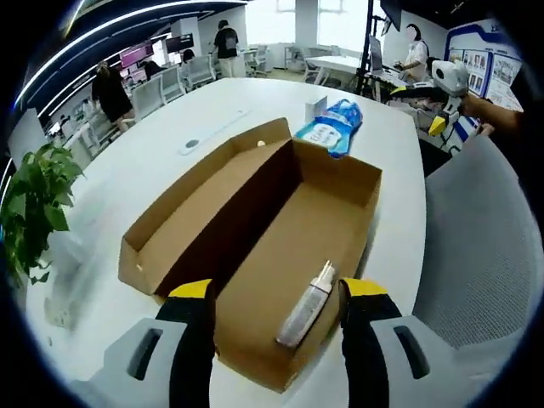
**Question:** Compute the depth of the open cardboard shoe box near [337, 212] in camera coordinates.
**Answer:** 28.6 centimetres.

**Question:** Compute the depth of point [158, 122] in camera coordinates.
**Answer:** 58.4 centimetres.

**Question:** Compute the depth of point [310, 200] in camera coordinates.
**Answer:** 30.5 centimetres.

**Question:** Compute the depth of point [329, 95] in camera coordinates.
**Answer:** 65.4 centimetres.

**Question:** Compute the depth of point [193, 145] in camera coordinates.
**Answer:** 43.3 centimetres.

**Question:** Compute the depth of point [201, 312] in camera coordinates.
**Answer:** 6.9 centimetres.

